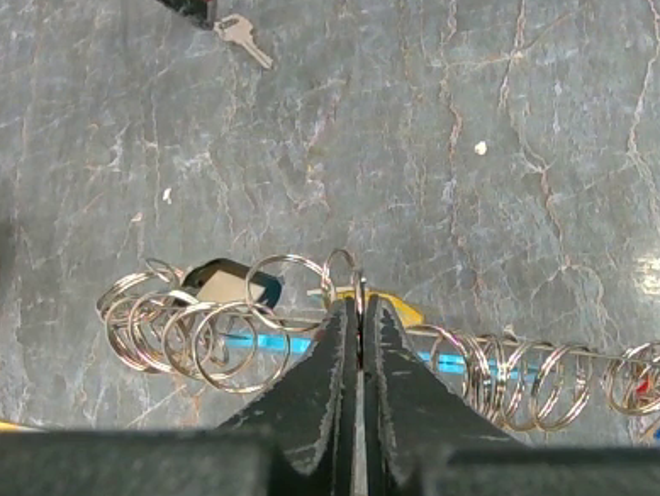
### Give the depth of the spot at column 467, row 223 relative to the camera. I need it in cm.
34.6 cm

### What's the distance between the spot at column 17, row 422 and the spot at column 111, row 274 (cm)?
11.0 cm

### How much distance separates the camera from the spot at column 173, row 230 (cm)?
42.3 cm

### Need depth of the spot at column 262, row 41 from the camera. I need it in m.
0.432 m

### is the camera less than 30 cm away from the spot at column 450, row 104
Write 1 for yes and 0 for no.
0

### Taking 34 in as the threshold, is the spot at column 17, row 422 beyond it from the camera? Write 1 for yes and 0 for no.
0

